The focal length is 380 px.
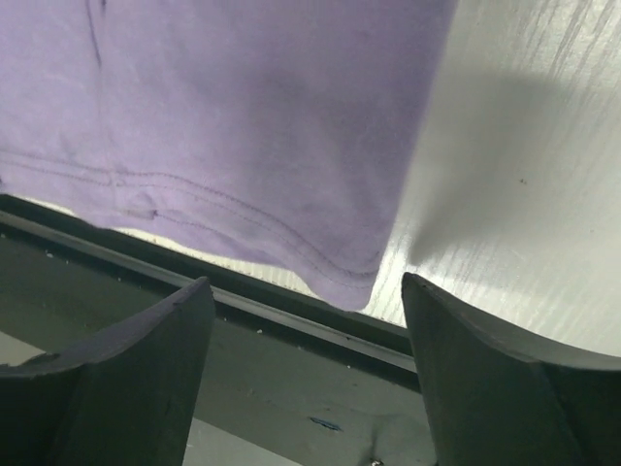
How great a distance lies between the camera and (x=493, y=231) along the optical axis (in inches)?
5.45

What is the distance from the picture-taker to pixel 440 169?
132 millimetres

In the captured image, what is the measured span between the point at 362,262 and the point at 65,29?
6.08 inches

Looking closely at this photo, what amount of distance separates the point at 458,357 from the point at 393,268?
7.1 cm

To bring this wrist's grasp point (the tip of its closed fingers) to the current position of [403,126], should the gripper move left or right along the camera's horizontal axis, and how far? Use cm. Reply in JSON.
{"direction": "right", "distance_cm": 3.2}

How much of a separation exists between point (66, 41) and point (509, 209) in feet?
0.612

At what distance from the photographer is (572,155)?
117 mm

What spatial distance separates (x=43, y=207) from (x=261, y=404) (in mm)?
183

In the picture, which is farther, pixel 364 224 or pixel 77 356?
pixel 364 224

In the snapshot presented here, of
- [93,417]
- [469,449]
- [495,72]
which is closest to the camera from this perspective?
[93,417]

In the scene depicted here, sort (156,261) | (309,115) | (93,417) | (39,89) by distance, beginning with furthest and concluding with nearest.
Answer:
(156,261)
(39,89)
(309,115)
(93,417)

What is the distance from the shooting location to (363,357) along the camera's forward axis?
200 mm

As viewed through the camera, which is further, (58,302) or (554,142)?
(58,302)

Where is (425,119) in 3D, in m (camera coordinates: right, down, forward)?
(0.038, -0.040, 0.124)

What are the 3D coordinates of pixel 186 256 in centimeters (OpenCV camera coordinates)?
(-6.8, 0.9, 20.0)

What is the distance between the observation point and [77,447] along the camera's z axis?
6.3 centimetres

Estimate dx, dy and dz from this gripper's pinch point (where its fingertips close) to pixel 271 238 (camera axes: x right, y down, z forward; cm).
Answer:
(-1.7, -1.9, 1.5)

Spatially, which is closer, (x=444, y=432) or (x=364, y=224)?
(x=444, y=432)

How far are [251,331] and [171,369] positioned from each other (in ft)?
0.380

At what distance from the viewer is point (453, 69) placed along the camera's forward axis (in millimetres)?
114

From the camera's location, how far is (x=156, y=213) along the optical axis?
0.599 ft

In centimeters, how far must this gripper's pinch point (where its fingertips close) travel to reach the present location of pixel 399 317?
5.3

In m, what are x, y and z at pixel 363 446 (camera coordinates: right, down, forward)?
(0.032, 0.133, 0.240)

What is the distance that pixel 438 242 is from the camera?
0.484ft

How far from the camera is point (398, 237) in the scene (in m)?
0.152

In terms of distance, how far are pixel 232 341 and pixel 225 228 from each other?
3.41 inches

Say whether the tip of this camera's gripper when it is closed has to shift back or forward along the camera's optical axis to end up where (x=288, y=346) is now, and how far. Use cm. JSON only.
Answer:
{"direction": "forward", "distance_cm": 6.2}
